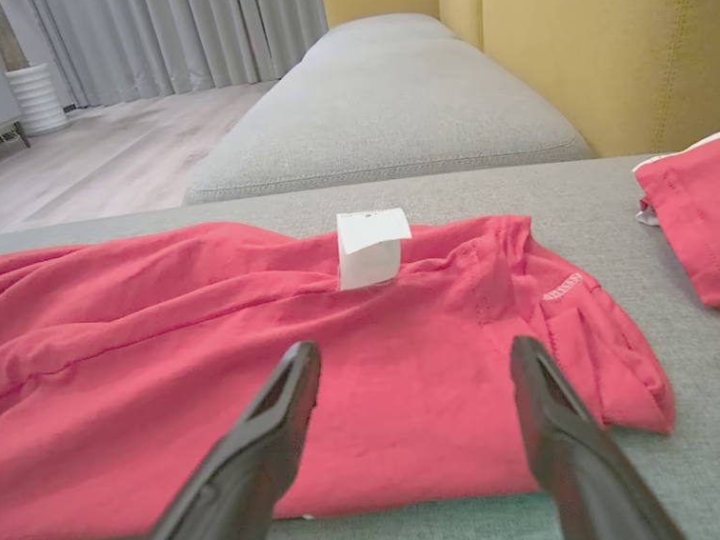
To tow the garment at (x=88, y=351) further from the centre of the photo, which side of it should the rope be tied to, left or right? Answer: Left.
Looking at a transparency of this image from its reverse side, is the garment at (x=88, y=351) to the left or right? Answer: Right.
